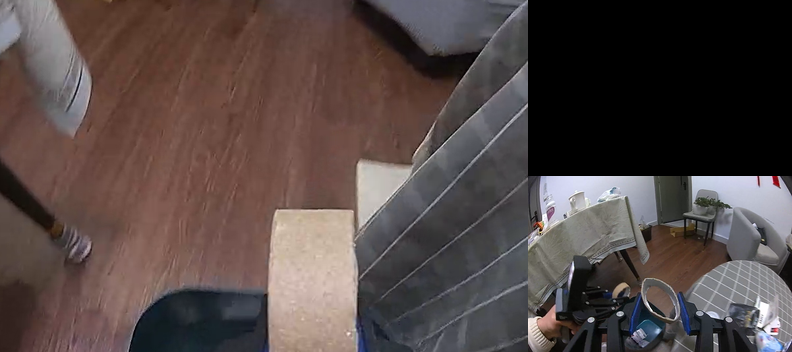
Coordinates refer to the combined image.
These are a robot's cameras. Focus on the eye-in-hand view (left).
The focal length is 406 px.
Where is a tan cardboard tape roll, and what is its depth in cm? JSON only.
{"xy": [312, 309], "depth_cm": 9.0}
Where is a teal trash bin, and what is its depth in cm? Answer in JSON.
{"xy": [159, 350], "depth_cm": 34.9}
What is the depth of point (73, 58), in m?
0.361
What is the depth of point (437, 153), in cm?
28.1
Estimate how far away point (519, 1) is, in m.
0.865
